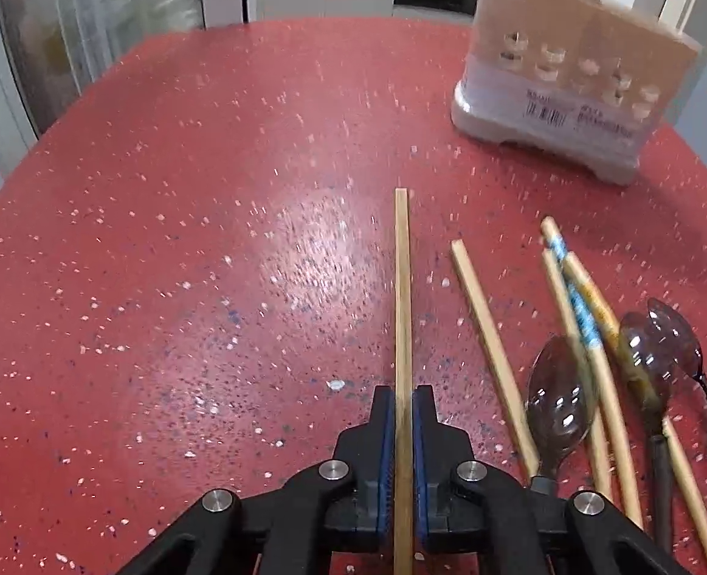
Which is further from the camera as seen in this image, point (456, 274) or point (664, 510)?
point (456, 274)

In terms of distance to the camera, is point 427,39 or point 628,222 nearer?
point 628,222

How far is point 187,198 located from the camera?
217 mm

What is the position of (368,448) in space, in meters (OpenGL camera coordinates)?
(0.003, -0.040, -0.087)

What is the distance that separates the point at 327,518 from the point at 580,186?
0.875ft

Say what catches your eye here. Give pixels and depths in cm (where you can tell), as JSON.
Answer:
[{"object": "glass-fronted fridge", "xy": [85, 6]}, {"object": "plain wooden chopstick", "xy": [403, 280], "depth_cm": 15.9}, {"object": "red speckled table", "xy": [188, 250], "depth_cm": 19.2}]

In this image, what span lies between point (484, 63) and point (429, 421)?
0.719 feet

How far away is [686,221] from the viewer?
8.69 inches

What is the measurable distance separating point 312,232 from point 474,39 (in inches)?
6.36

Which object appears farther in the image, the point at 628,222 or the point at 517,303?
the point at 628,222

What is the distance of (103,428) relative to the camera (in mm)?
135

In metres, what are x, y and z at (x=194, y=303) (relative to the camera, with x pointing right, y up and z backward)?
(-0.078, -0.007, -0.173)

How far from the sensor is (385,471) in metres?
0.08

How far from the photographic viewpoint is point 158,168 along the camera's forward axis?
23.7 centimetres

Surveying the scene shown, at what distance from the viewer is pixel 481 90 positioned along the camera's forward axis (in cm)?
21.8

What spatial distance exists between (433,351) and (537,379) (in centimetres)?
4.7

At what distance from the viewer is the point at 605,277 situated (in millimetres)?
184

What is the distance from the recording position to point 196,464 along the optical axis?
0.13m
